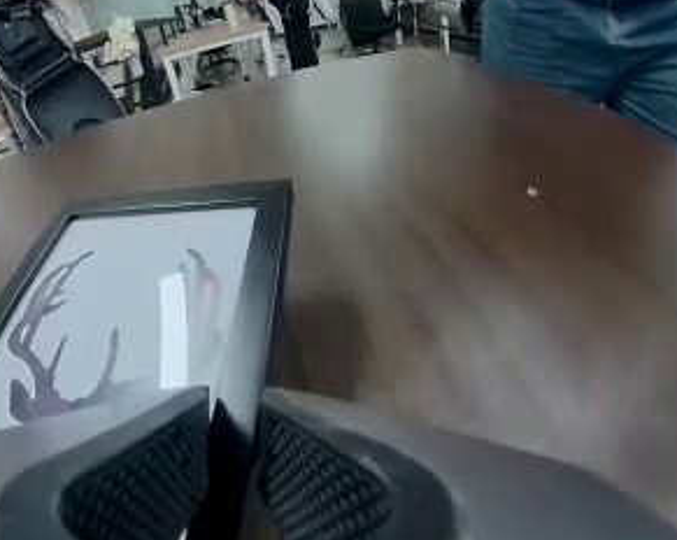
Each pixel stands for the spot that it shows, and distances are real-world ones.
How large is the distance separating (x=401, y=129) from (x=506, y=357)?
0.906 ft

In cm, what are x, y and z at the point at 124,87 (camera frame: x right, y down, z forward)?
(-136.6, -120.2, 182.0)

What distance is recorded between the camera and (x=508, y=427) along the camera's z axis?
0.150m

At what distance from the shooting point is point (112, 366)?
119mm

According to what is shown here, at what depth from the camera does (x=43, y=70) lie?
2.531 feet

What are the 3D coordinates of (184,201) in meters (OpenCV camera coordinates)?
(-0.073, -0.032, 0.155)

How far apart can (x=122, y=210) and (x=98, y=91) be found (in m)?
1.181

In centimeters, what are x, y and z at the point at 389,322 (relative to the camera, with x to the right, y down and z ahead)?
(2.8, 2.8, 19.4)

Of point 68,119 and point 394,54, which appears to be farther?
point 68,119

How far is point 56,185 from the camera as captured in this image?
364 mm

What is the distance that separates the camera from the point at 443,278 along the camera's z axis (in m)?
0.215

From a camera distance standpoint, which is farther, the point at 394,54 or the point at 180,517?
the point at 394,54

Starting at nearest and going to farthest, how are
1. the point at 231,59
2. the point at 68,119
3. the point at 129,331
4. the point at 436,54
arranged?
the point at 129,331 < the point at 436,54 < the point at 68,119 < the point at 231,59

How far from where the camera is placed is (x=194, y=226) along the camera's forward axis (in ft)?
0.483

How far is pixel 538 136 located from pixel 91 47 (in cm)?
251.2

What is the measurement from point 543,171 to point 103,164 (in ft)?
1.677

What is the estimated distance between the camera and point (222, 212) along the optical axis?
5.97 inches

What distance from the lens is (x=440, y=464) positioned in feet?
0.244

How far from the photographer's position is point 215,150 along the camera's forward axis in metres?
0.379

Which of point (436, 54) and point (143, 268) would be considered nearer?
point (143, 268)

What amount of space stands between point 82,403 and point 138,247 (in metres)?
0.072

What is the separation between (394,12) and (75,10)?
4096 mm

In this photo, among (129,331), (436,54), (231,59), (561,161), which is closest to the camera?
(129,331)
